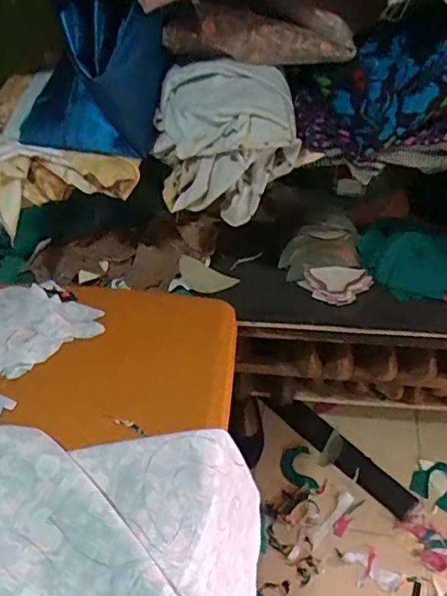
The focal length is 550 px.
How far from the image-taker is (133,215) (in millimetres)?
1073

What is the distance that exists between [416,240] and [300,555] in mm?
747

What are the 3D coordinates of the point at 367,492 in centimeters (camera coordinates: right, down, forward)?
(34.8, 47.0, 132.3)

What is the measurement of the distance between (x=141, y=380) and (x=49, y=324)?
15.4 cm

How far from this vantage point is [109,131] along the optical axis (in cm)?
77.6

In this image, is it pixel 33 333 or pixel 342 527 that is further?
pixel 342 527

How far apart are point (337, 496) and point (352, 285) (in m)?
0.656

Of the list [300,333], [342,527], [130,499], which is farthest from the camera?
[342,527]

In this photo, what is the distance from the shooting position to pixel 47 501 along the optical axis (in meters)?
0.570

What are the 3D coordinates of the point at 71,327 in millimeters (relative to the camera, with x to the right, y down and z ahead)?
(-215, 42, 780)

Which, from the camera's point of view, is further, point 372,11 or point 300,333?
point 300,333

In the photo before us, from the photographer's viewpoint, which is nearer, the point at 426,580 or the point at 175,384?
the point at 175,384

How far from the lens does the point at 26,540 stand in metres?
0.547

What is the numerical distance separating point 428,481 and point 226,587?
884mm

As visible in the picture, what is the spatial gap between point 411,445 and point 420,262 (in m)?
0.630

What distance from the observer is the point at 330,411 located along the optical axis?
1454 millimetres

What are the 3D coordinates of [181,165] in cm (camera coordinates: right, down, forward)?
(-5.9, -18.4, 77.7)

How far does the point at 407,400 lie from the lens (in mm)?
1244

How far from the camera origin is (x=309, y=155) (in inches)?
30.77

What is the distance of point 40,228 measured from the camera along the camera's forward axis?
1.110 meters

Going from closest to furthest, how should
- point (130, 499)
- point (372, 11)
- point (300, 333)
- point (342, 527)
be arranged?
point (130, 499), point (372, 11), point (300, 333), point (342, 527)

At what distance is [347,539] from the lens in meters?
1.250

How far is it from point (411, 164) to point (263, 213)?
1.417 feet
